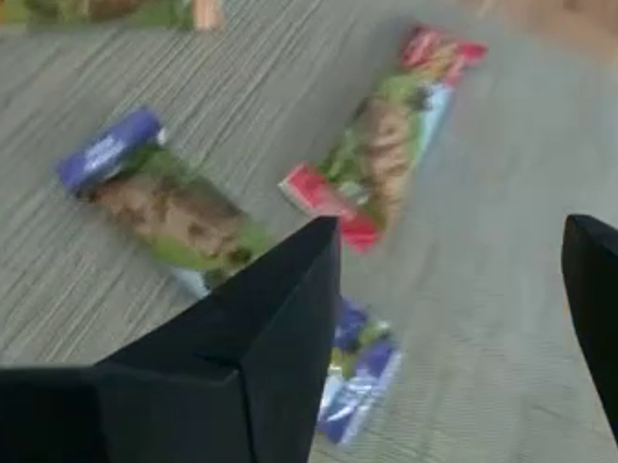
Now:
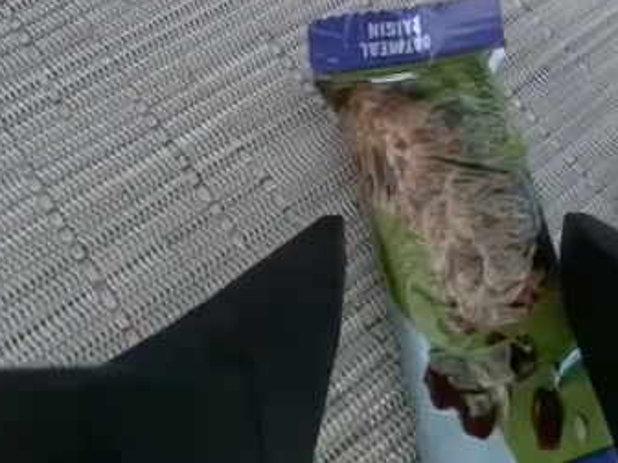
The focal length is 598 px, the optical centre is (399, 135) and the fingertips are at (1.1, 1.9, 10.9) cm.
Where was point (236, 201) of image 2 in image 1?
[63, 278]
